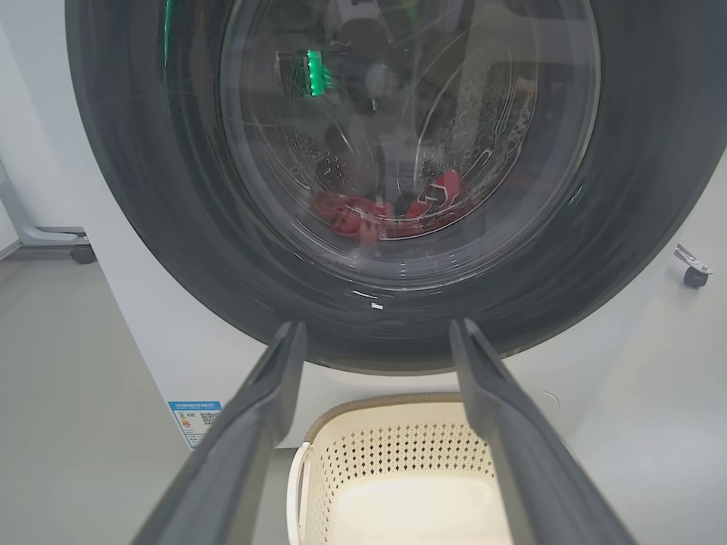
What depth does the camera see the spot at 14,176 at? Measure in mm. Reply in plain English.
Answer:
The depth of the spot at 14,176 is 856 mm.
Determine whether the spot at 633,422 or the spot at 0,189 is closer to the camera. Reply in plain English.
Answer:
Between the spot at 0,189 and the spot at 633,422, the nearer to the camera turns out to be the spot at 633,422.
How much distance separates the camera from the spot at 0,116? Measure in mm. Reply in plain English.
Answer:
In camera coordinates, the spot at 0,116 has a depth of 778 mm.
